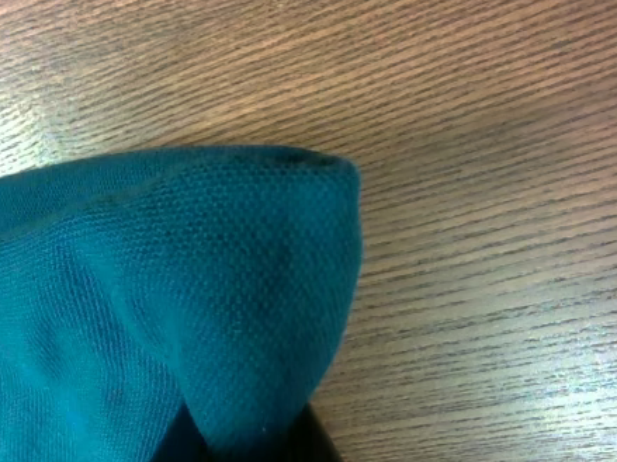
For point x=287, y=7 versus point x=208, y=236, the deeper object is point x=287, y=7.
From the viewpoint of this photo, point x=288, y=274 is 8 centimetres away.
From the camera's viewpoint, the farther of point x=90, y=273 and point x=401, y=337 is point x=401, y=337.
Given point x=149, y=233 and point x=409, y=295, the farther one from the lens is point x=409, y=295.
